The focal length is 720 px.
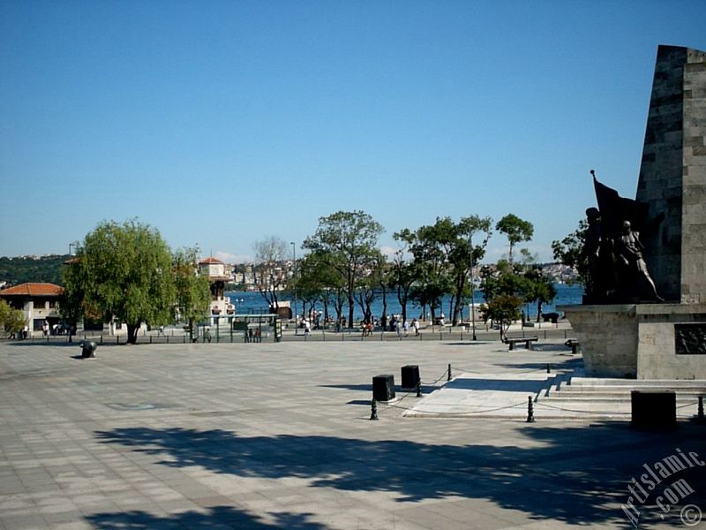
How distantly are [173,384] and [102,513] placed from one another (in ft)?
58.8

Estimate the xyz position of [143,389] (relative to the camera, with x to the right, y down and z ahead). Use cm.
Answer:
(-805, 476, 2766)

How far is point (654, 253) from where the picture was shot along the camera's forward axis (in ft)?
69.9

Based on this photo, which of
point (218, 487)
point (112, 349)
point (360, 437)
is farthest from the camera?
point (112, 349)

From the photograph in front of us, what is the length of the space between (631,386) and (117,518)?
14.6 m

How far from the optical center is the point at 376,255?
236 ft

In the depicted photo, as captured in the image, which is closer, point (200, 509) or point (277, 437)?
point (200, 509)

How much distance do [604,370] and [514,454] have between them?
7.54 meters

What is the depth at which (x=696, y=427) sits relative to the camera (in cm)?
1691

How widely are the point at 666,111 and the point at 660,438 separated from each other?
10.3m

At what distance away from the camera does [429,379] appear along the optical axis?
93.3ft

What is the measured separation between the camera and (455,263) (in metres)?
70.7

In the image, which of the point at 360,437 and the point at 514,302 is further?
the point at 514,302

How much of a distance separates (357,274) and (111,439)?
55.8 metres

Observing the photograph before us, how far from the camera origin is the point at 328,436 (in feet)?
56.8

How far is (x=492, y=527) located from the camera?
10219mm

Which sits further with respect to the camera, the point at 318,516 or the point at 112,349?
the point at 112,349

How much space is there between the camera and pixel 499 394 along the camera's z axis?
2277cm

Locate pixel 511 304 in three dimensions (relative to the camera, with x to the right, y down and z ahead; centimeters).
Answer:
(1128, 280, 5128)

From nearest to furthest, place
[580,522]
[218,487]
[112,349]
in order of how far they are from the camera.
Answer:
[580,522] < [218,487] < [112,349]

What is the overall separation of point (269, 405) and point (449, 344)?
2668 centimetres

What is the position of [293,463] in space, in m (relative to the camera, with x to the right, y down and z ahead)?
(-1.20, 4.00, 14.55)

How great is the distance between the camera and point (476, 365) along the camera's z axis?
33000mm
